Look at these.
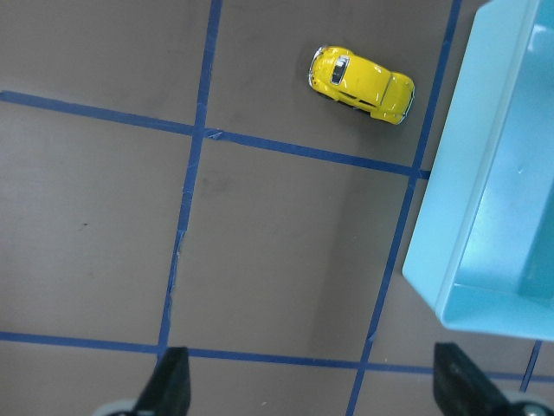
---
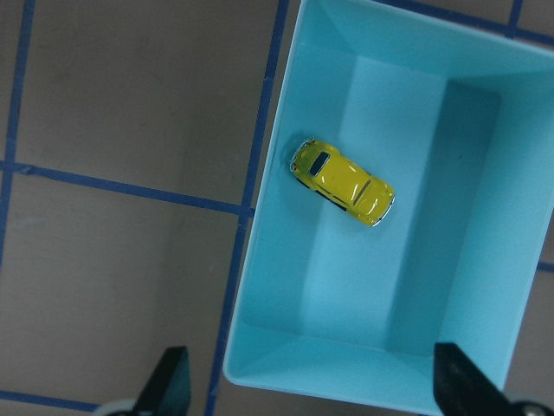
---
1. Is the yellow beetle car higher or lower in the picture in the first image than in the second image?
higher
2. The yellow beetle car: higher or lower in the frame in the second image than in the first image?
lower
